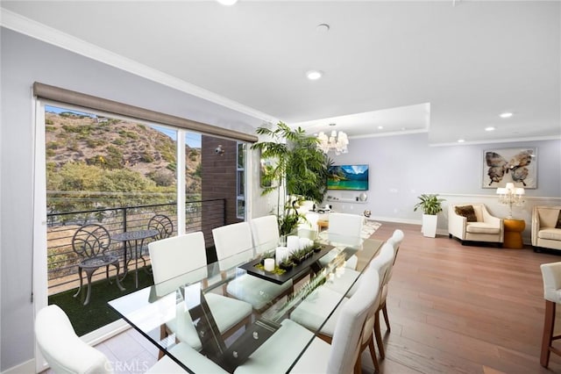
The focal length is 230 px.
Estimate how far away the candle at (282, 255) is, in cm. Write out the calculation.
Opposite edges: (279, 246), (279, 265)
True size: about 16.5 cm
Size in pixels = 265 - 246 = 19 px
Depth = focal length * true size / size in pixels = 230 * 16.5 / 19 = 199.7 cm
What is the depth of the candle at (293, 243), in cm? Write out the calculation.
Opposite edges: (292, 235), (292, 253)
True size: about 16.8 cm
Size in pixels = 253 - 235 = 18 px
Depth = focal length * true size / size in pixels = 230 * 16.8 / 18 = 214.7 cm
